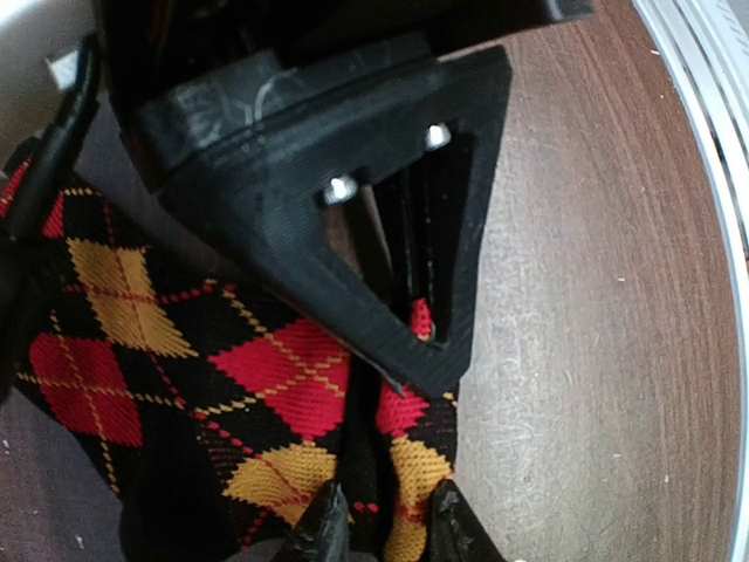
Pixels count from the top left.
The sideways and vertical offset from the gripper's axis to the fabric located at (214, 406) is 4.9 centimeters to the left and 1.5 centimeters up.
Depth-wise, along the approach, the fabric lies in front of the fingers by 1.6 centimeters.
